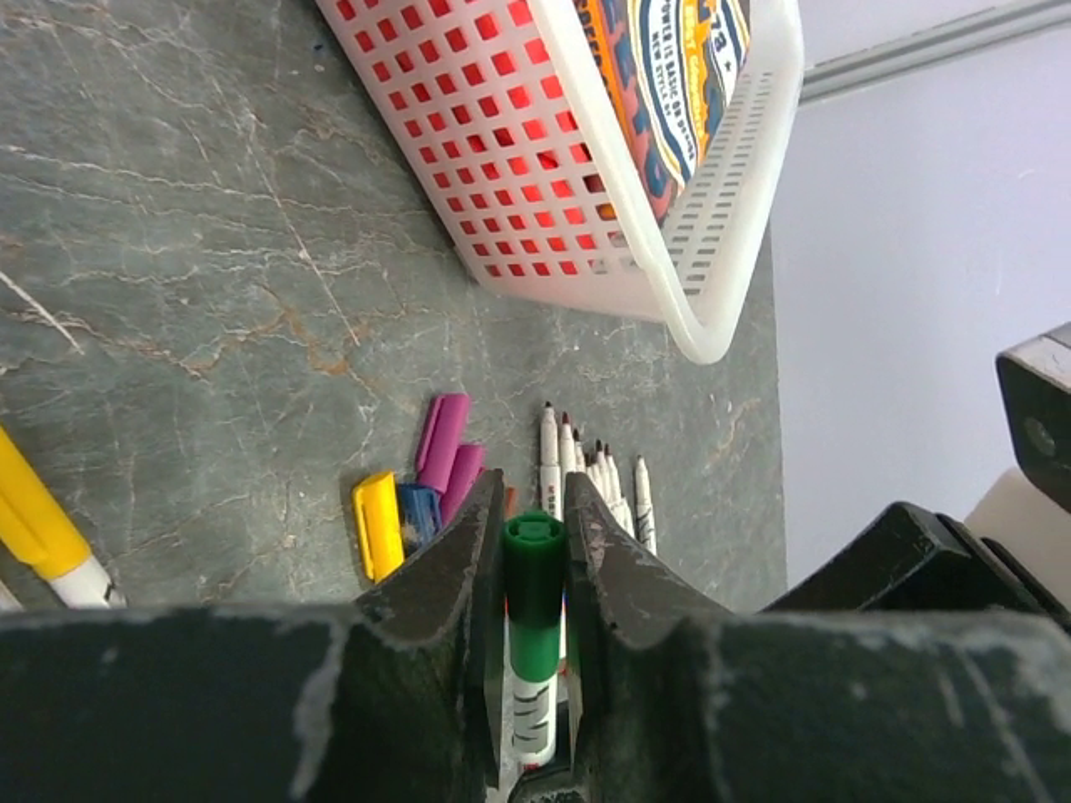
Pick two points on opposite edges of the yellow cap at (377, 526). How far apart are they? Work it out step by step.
True size ≈ 1.4 cm
Edges: (356, 530), (398, 524)
Size in pixels = √((398 − 356)² + (530 − 524)²) = 42 px
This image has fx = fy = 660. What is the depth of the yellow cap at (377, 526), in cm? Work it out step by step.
Distance = focal length × true size / size in pixels = 660 × 1.4 / 42 = 22.0 cm
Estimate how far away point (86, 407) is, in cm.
16.0
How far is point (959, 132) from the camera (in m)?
0.700
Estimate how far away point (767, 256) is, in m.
0.754
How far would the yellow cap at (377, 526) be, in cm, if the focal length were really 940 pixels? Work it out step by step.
Distance = focal length × true size / size in pixels = 940 × 1.4 / 42 = 31.3 cm
